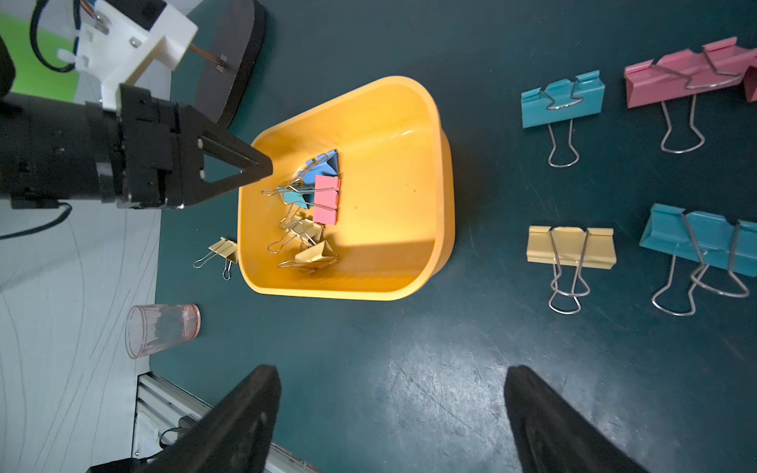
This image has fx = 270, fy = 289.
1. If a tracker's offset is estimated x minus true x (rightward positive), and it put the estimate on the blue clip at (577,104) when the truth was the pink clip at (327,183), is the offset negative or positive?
Positive.
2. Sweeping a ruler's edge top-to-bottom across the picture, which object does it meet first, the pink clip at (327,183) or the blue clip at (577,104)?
The blue clip.
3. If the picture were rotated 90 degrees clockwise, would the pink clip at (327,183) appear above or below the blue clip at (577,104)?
Above.
